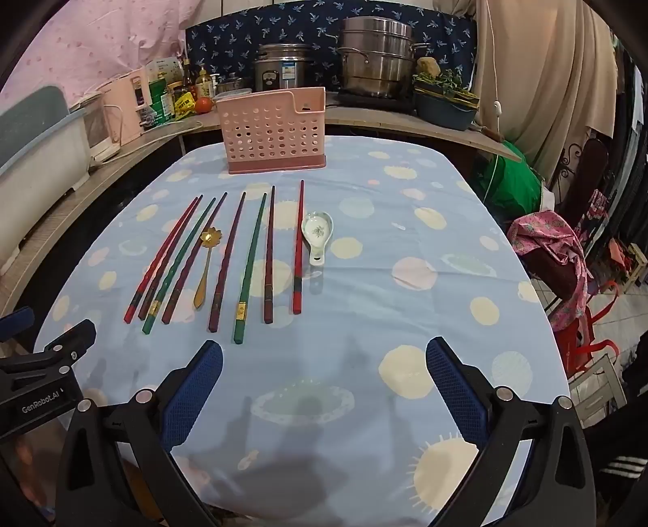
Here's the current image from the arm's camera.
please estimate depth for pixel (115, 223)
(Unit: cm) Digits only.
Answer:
33.5
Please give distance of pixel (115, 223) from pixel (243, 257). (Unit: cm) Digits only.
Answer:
31.1
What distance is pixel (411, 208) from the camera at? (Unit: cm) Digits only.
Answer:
33.1
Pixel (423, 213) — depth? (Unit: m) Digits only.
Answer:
0.325
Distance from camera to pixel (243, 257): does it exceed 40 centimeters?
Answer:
Nope
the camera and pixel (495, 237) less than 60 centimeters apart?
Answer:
Yep
